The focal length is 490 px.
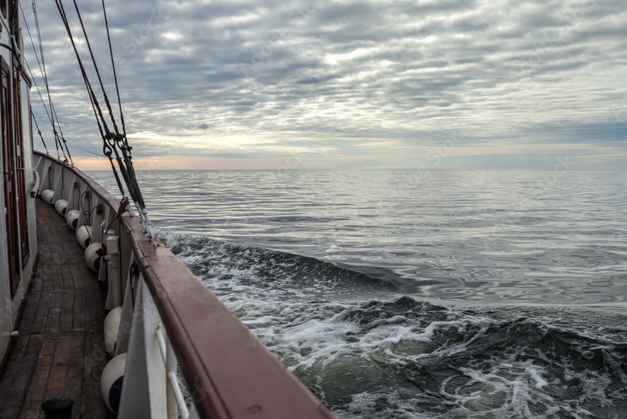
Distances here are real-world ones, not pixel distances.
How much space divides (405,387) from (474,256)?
7.61 metres

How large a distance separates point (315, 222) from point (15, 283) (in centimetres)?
1463

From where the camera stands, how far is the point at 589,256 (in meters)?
11.9

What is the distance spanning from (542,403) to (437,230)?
12.3 meters

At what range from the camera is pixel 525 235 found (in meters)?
15.2

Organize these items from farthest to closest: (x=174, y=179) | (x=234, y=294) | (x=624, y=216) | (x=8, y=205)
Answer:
(x=174, y=179) > (x=624, y=216) > (x=234, y=294) > (x=8, y=205)

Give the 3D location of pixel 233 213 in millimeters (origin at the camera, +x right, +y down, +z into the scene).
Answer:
(-3508, 148, 21653)

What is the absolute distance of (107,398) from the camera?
2607 mm

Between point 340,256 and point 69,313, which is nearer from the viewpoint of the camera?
point 69,313

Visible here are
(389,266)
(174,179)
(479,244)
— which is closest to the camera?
(389,266)

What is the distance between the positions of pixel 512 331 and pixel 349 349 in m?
2.12

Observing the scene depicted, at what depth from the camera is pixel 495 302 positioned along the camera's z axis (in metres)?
7.61

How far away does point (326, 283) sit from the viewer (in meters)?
8.91

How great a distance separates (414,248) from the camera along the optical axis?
12.9 meters

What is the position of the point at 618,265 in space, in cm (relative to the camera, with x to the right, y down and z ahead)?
(684, 126, 1072)

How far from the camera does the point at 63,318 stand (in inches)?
165

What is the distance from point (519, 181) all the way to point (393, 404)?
70.6 meters

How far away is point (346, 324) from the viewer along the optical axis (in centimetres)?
646

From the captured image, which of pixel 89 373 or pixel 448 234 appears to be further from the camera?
pixel 448 234

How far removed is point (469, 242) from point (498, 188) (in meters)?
35.1

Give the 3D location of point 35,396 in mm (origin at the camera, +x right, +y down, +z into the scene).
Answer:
(-1564, 1051, 2862)

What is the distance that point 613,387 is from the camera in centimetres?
475

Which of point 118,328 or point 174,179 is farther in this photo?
point 174,179
